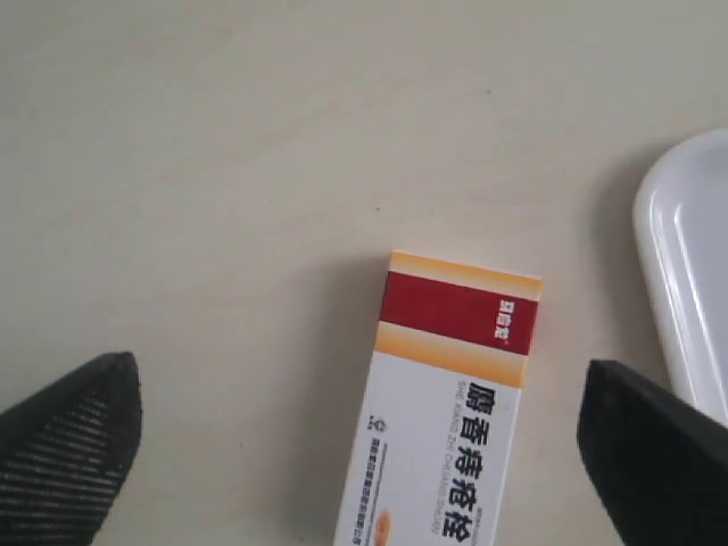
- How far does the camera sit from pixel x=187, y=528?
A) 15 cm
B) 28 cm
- B
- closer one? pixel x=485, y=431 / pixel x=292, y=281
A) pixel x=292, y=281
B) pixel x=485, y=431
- B
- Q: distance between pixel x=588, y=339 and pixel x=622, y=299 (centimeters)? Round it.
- 2 cm
